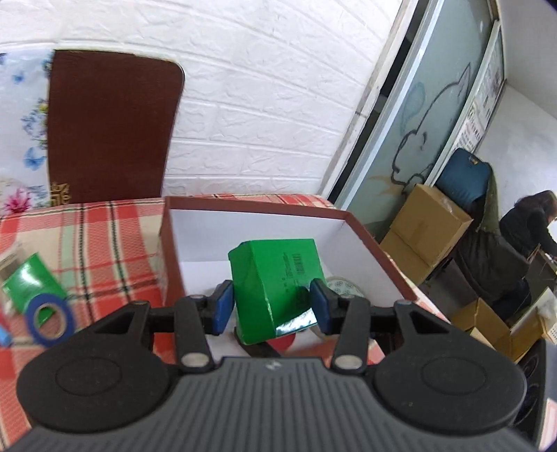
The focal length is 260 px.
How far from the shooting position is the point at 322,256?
0.455 m

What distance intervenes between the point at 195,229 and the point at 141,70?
25.0 centimetres

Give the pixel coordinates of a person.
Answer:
(529, 223)

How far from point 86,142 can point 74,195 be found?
0.305 ft

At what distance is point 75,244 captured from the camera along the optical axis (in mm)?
280

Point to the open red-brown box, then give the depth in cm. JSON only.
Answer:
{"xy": [375, 247], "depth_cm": 36.6}

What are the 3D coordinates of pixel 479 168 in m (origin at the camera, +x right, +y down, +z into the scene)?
(1.208, -0.329, 1.114)

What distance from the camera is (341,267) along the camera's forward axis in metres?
0.416

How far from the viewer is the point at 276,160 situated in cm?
60.8

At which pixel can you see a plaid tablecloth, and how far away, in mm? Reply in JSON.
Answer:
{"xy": [90, 236], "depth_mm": 300}

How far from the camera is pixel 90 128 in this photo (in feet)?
0.962

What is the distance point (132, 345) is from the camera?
61mm

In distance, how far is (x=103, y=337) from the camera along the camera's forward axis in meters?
0.062

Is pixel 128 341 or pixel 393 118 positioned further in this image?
pixel 393 118

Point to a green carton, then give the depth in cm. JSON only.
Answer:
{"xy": [274, 284], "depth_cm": 14.2}

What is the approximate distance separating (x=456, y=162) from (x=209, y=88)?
149.5 cm

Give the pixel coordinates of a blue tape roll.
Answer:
(48, 322)

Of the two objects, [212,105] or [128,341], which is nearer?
[128,341]

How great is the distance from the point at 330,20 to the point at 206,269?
0.548m

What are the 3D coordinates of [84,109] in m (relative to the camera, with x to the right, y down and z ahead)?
(-0.267, -0.165, 0.270)

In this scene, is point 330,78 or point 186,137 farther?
point 330,78

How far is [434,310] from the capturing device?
447 mm
